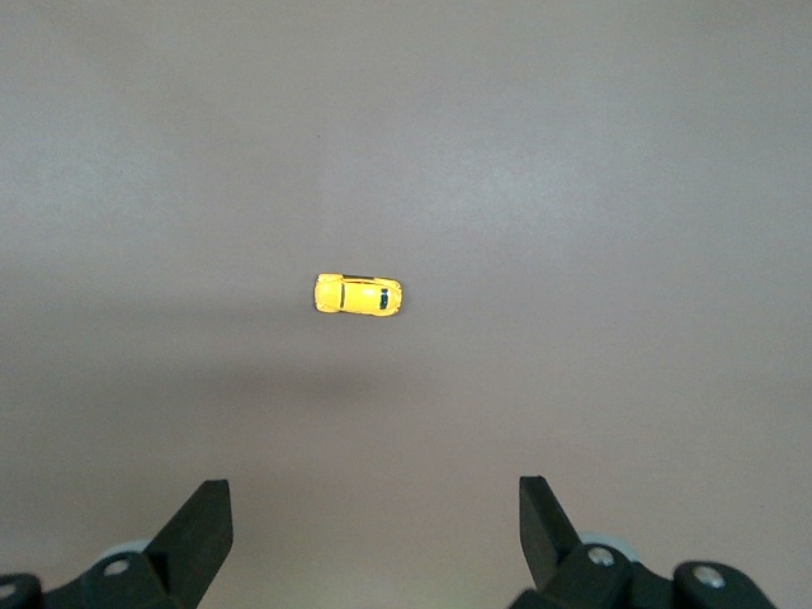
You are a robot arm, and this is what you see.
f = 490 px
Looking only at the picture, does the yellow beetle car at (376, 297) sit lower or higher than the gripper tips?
Higher.

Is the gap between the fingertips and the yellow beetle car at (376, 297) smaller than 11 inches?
Nope.

